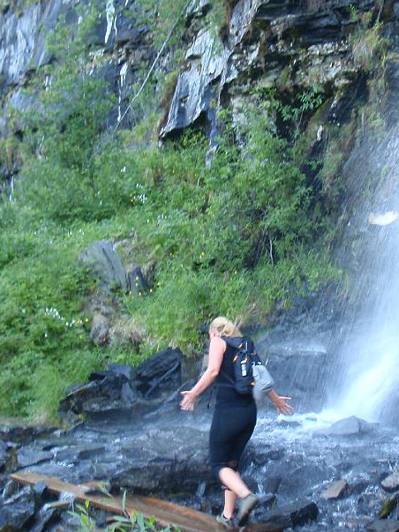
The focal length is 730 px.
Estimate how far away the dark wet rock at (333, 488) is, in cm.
673.8
